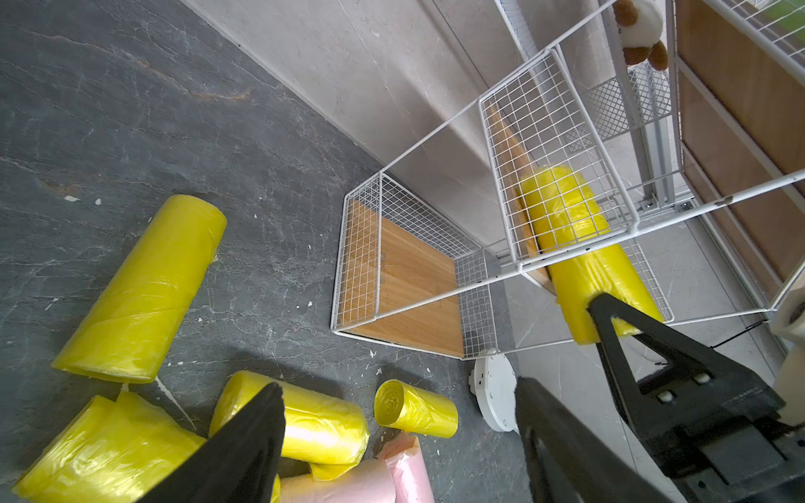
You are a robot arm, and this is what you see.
For the fingers to point straight at the shelf-side yellow roll at 325,441, how much horizontal and vertical travel is needed? Left 68 millimetres, down 176 millimetres.
Tell me the end-effector-frame translation to the pink roll at 401,453. Left 1 millimetre, down 263 millimetres, forward 124 millimetres.
How far past the fingertips, in the pointing direction, is the shelf-side yellow roll at 325,441? About 87 millimetres.
